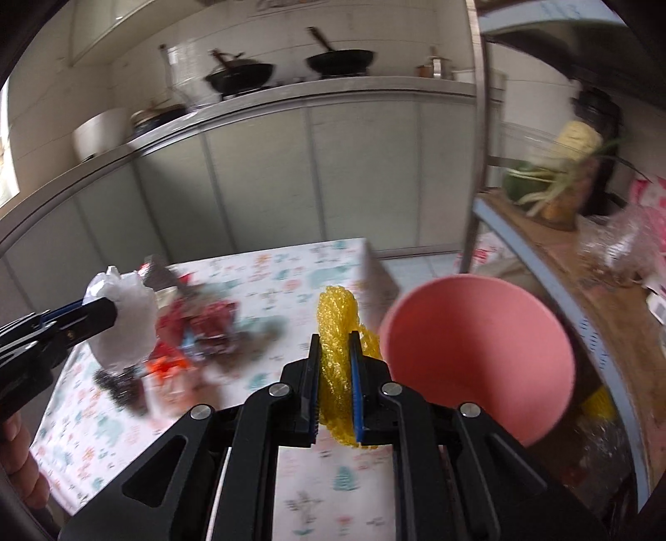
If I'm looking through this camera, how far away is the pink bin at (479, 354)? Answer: 32.9 centimetres
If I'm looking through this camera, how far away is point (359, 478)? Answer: 14.8 centimetres
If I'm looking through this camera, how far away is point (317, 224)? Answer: 102.4 centimetres
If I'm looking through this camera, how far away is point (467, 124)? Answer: 75.0 centimetres
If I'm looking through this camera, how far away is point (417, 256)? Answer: 113.3 centimetres
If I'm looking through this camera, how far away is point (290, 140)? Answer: 81.1 centimetres
